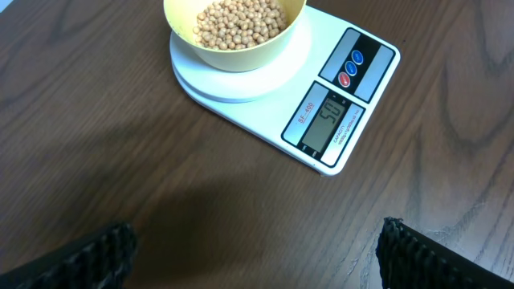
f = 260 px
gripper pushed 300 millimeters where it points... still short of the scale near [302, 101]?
No.

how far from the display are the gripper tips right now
The display is 175 millimeters away.

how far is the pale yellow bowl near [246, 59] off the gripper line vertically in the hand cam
Approximately 41 millimeters up.

